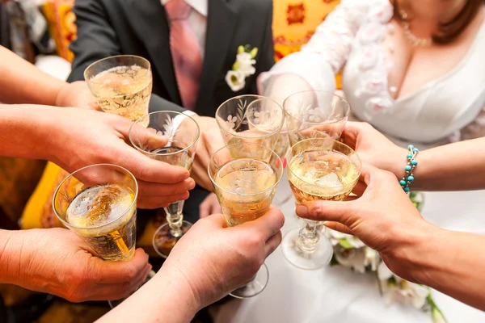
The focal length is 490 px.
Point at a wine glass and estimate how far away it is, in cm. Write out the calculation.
Pixel: (245, 192)
Edge pixels: (243, 142), (251, 295)
Size in pixels = √((251 - 243)² + (295 - 142)²) = 153 px
True size ≈ 15.3 cm
Depth = focal length · true size / size in pixels = 490 · 15.3 / 153 = 49.0 cm
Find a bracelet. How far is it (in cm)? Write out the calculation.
Pixel: (409, 168)
Edge pixels: (405, 191), (414, 146)
Size in pixels = √((414 - 405)² + (191 - 146)²) = 46 px
True size ≈ 5.2 cm
Depth = focal length · true size / size in pixels = 490 · 5.2 / 46 = 55.4 cm
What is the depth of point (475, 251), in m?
0.419
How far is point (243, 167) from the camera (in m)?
0.498
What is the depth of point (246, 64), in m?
0.821
